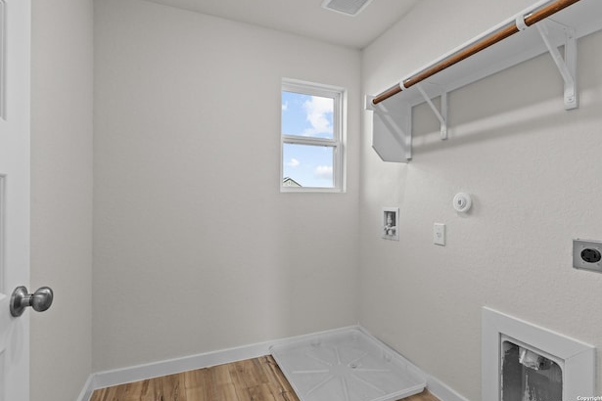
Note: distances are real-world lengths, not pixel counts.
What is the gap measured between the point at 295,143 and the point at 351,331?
5.12 ft

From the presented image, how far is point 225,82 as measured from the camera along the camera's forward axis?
206 centimetres

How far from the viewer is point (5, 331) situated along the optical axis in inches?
27.0

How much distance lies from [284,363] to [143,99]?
1.92 meters

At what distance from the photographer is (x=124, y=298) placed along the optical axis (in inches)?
73.7

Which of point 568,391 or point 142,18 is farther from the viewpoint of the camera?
point 142,18

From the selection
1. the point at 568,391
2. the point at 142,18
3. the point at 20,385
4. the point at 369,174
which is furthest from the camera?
the point at 369,174

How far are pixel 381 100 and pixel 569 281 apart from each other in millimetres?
1224

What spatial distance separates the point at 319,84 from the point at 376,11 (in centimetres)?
61

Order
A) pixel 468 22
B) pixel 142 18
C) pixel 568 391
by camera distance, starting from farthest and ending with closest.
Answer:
pixel 142 18 → pixel 468 22 → pixel 568 391

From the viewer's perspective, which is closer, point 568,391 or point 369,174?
point 568,391

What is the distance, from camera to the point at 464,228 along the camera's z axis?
1.57 metres

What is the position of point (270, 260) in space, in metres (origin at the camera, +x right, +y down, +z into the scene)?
(-0.22, 0.44, 2.21)

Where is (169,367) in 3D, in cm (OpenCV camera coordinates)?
(-84, 107, 195)

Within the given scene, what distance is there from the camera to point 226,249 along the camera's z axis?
82.0 inches

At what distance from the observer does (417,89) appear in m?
1.64

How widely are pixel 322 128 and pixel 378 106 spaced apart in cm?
69

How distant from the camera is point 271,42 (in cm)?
218

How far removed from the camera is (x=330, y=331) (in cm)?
239

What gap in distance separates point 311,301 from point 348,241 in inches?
21.9

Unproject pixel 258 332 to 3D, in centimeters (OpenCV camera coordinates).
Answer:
(-30, 95, 218)

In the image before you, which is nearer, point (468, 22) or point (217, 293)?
point (468, 22)

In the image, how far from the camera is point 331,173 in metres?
2.48
